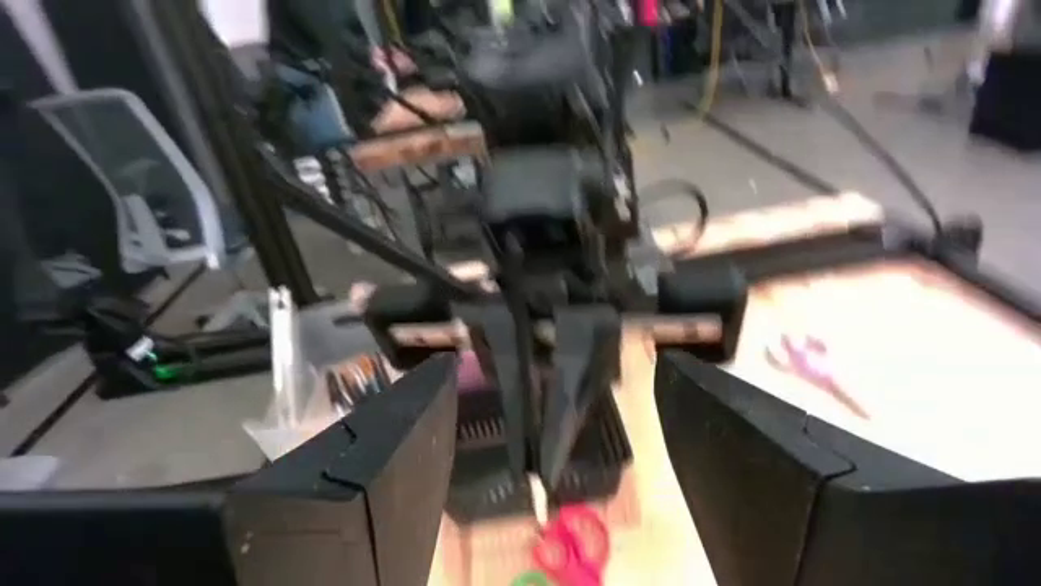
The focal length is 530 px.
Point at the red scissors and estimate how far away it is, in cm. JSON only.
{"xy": [573, 547], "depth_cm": 37.5}
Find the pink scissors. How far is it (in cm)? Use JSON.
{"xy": [797, 358], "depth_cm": 50.2}
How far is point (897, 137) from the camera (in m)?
3.12
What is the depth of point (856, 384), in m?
0.47
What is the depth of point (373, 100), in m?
1.82
